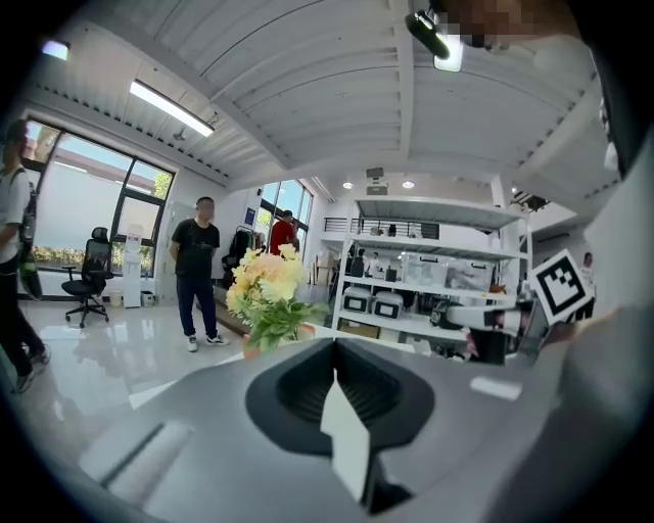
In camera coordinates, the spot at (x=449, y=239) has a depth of 5923mm.
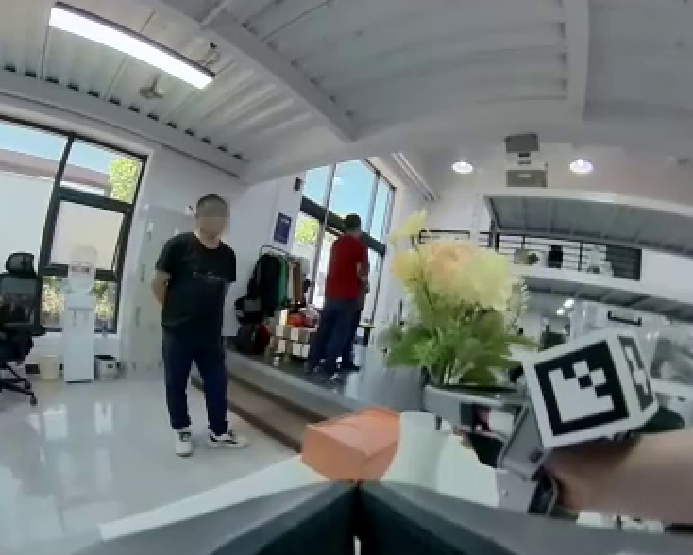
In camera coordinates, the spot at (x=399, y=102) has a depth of 2362mm.
